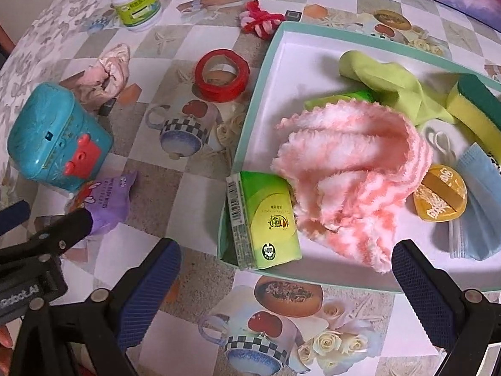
Question: Please report the distance between the lens and the yellow-green sponge. I need it in inches. A rough figure will do.
Answer: ~7 inches.

Question: How wide do my fingers need to spread to hold the pink fluffy cloth seen at (x=347, y=170) (inches)? A rough figure will do.
Answer: ~4 inches.

Question: Check which of the pink scrunchie and the yellow round packet is farther from the camera.
Answer: The pink scrunchie.

